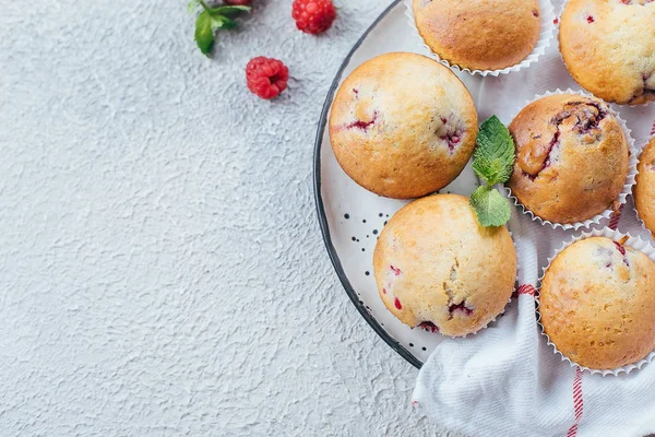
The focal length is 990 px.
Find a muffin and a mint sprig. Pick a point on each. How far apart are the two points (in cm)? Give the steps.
Muffin: at (403, 126), depth ≈ 44.0 cm
Mint sprig: at (492, 172), depth ≈ 45.5 cm
Difference in the image plane ≈ 4.7 cm
Depth difference = 45.5 − 44.0 = 1.5 cm
Distance = √(difference in the image plane² + depth difference²) = √(4.7² + 1.5²) = 4.9 cm
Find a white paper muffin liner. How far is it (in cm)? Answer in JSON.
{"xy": [626, 185], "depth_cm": 47.3}
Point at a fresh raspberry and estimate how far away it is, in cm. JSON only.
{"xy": [266, 77], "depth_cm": 51.9}
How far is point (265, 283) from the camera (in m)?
0.537
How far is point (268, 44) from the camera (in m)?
0.538
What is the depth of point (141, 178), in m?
0.542
